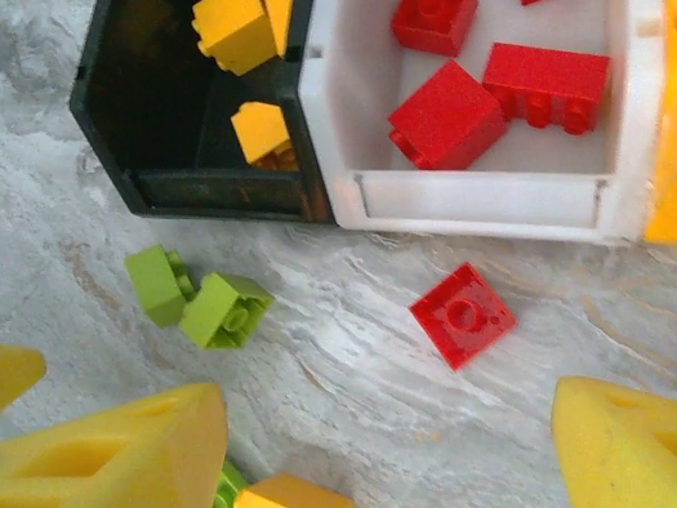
Farther from the gripper's fingertips: the black bin at (98, 98) or the white bin at (472, 199)?
the black bin
The loose red brick at (462, 315) is the target. Which way does the black bin at (98, 98) have to move in the image to reach it, right or left?
right
From the white bin at (472, 199), which vertical direction in the image leads to the loose red brick at (462, 315)? Say up or down.
down
